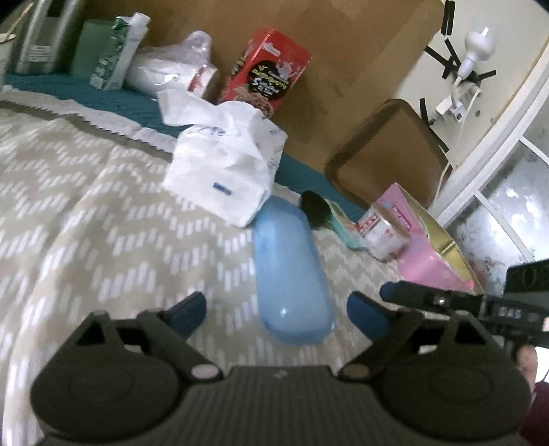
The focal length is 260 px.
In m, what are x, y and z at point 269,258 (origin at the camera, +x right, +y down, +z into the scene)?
(-0.009, 0.016, 0.182)

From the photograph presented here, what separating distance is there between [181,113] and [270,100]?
0.649ft

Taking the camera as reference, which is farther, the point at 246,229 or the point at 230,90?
the point at 230,90

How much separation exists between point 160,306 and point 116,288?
0.092 ft

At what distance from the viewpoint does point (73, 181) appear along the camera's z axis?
13.9 cm

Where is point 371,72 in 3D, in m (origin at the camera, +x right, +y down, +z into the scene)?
(0.187, -0.339, 0.427)

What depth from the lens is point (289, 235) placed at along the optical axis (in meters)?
0.201

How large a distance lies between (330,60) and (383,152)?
25.8 centimetres

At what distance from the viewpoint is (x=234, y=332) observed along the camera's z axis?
148 mm

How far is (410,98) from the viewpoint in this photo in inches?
19.18

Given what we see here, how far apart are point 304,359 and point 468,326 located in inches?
4.68

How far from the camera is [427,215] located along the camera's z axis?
61.3 centimetres

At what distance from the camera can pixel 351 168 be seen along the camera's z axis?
58.0cm

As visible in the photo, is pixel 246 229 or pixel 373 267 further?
pixel 373 267

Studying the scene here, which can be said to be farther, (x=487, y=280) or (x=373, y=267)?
(x=487, y=280)

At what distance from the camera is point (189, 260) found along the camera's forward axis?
164mm

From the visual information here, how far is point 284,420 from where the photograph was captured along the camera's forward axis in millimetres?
43

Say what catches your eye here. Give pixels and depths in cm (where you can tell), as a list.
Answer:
- crinkled white plastic bag (226,165): 18.9 cm
- printed red cardboard box (271,75): 32.1 cm
- blue case (290,274)
- matt woven cloth (86,213): 13.0 cm
